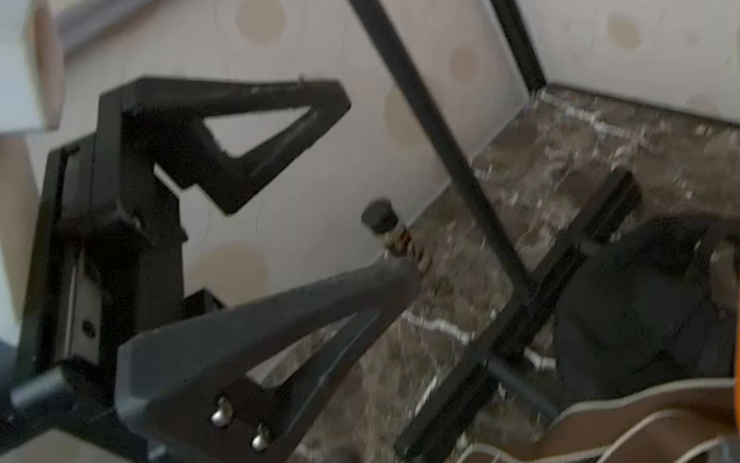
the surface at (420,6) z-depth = 82.4 centimeters
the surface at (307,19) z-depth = 75.3 centimeters
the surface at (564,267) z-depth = 61.1 centimeters
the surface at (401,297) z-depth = 19.2 centimeters
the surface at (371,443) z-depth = 65.1 centimeters
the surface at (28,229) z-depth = 19.3 centimeters
